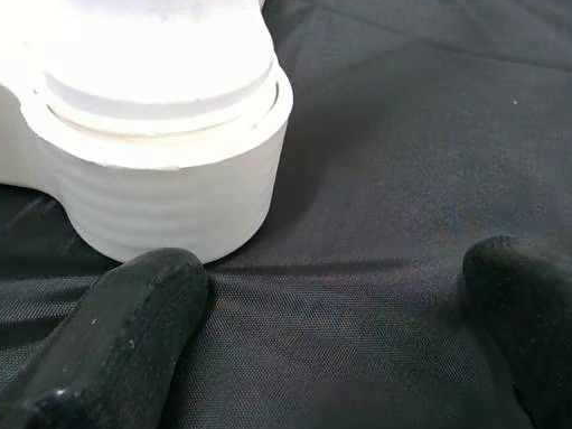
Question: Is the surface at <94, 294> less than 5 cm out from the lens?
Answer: no

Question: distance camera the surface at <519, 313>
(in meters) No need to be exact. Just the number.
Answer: 0.08

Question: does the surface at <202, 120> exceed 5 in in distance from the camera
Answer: no

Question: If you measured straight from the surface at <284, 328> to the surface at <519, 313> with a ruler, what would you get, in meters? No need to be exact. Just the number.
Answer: 0.05

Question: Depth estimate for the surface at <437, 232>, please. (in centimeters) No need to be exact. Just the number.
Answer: 12

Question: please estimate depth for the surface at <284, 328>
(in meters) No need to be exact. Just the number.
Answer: 0.10

